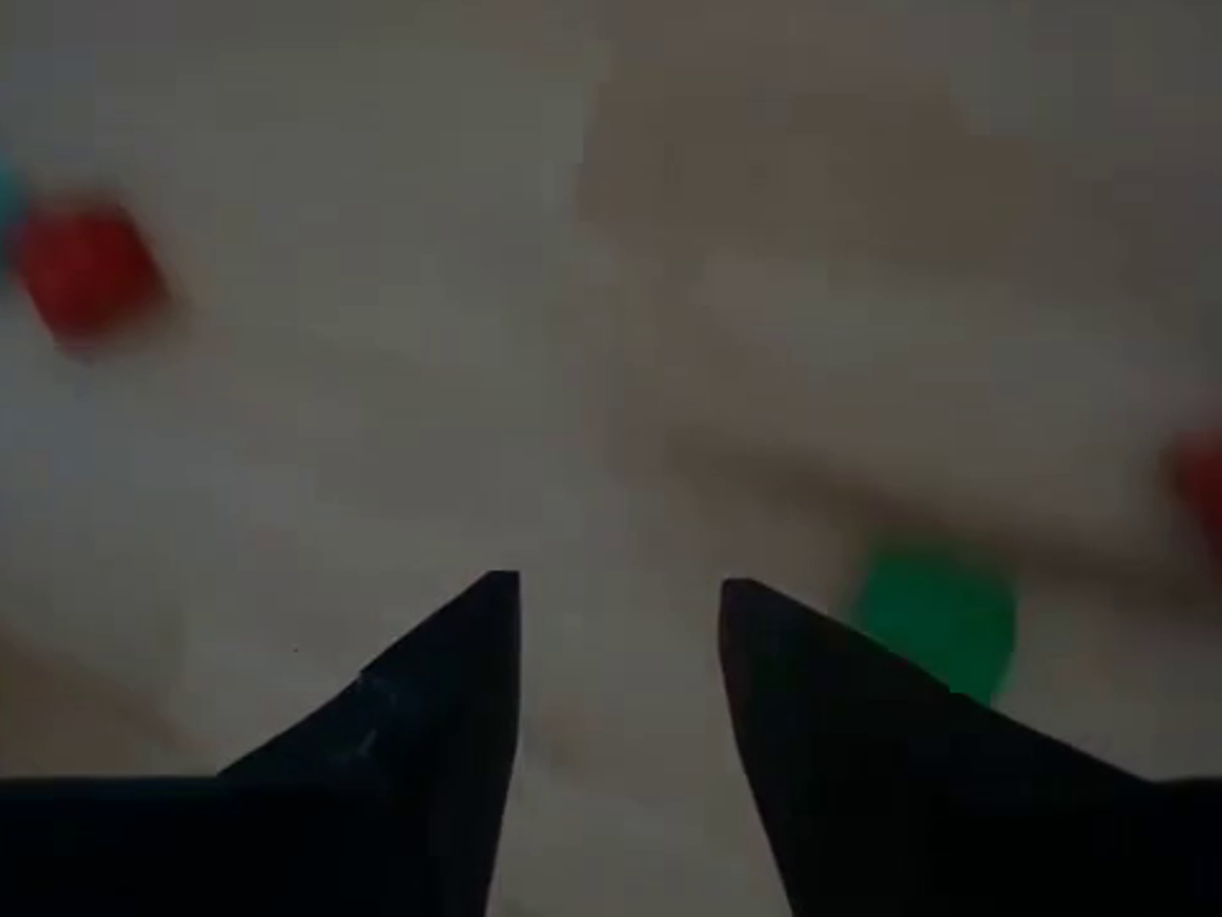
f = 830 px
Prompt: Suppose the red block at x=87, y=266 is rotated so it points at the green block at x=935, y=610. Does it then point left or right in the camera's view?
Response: right

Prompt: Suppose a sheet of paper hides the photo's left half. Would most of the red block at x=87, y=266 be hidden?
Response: yes

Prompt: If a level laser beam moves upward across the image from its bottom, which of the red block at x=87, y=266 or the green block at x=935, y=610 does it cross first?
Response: the green block

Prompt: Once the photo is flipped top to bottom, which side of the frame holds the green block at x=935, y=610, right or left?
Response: right

